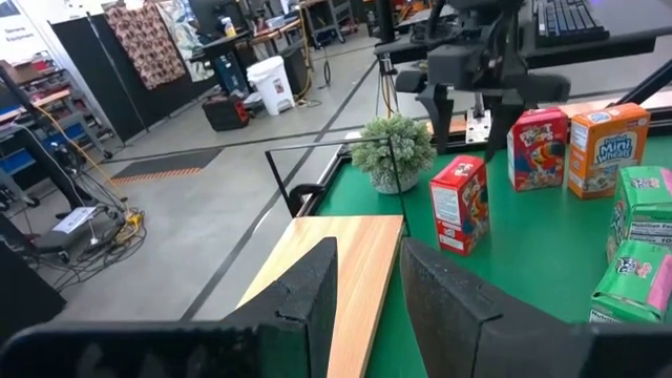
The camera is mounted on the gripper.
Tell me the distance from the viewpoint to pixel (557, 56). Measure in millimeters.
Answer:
about 911 millimeters
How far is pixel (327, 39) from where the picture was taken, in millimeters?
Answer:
about 5910 millimeters
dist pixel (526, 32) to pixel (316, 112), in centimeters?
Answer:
about 302.4 centimeters
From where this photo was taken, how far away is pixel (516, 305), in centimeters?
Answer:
about 6.3 centimeters
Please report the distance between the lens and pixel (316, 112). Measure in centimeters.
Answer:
about 387.1 centimeters
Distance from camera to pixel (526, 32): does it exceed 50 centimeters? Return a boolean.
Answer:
true
